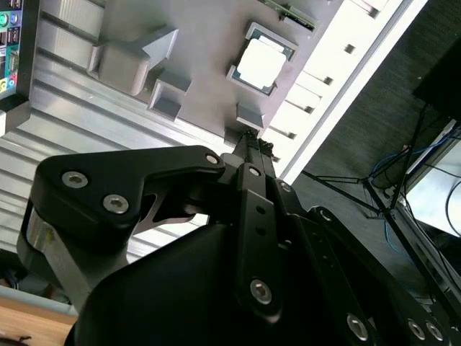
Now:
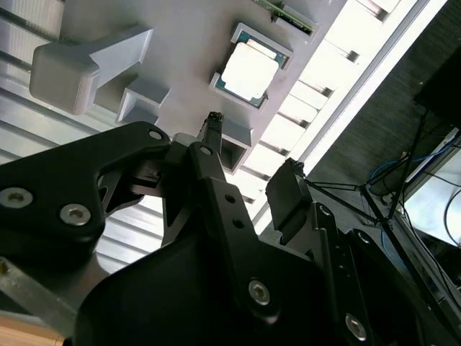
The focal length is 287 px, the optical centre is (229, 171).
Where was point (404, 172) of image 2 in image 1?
[405, 164]
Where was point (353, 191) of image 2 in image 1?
[356, 184]
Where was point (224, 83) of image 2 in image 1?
[239, 74]
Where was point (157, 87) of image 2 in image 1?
[181, 79]
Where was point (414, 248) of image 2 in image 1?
[417, 239]
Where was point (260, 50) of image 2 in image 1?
[270, 45]
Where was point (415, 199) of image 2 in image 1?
[416, 191]
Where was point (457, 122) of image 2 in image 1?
[455, 114]
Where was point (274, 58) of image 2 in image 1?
[282, 52]
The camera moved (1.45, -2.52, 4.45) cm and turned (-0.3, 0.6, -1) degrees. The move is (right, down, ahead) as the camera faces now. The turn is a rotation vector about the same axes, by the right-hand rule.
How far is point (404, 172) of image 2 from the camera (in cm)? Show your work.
In image 1: (405, 164)
Lens distortion: small
Without the rotation = (405, 164) rotated by (0.3, -0.6, 1) degrees = (401, 166)
Disparity in y = 166 - 172 = -6 px, too small to triangulate
Depth by eye ~ 106.8 cm
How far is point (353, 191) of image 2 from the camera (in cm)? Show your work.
In image 1: (356, 184)
Lens distortion: small
Without the rotation = (356, 184) rotated by (0.3, -0.6, 1) degrees = (352, 185)
Disparity in y = 185 - 191 = -6 px, too small to triangulate
Depth by eye ~ 129.6 cm
